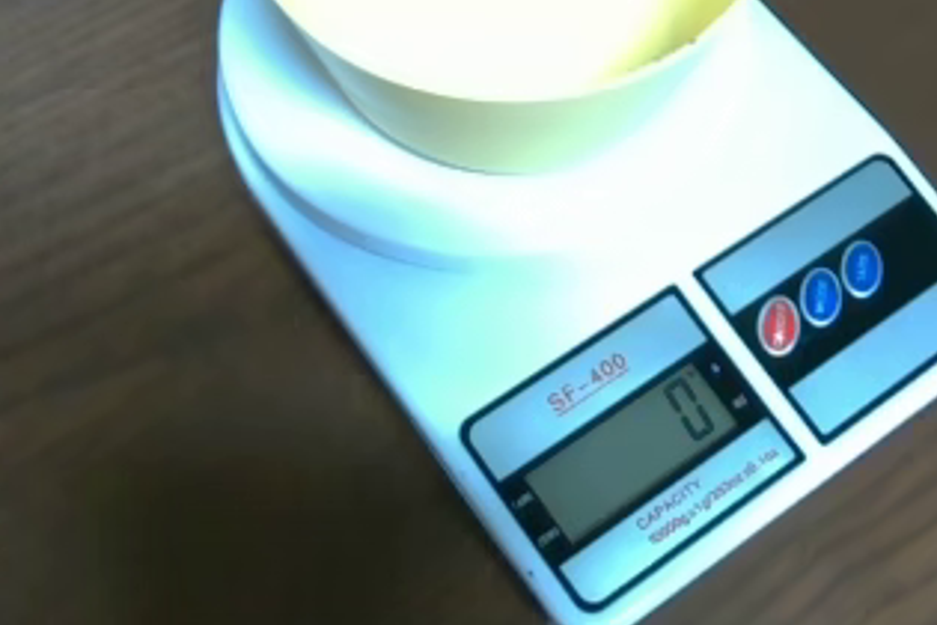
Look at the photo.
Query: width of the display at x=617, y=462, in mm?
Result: I'd put it at 20 millimetres.
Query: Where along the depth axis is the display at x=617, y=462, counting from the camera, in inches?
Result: That's 9.2 inches.
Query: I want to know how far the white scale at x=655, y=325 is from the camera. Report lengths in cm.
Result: About 24.4 centimetres.
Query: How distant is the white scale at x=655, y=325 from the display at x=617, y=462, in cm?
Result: About 3.7 centimetres apart.
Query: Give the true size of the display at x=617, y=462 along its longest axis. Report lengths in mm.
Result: Roughly 51 millimetres.
